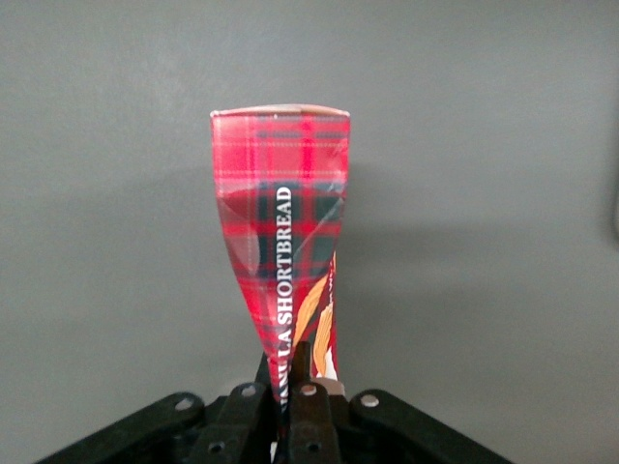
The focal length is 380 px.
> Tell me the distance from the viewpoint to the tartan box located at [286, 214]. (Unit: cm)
11.7 cm
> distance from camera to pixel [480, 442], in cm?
36.1 cm
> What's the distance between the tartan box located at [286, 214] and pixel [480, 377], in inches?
12.3 in
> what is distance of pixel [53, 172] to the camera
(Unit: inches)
11.1 in
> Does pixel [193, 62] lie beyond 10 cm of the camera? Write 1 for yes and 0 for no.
1
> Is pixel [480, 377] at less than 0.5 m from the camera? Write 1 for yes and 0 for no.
1
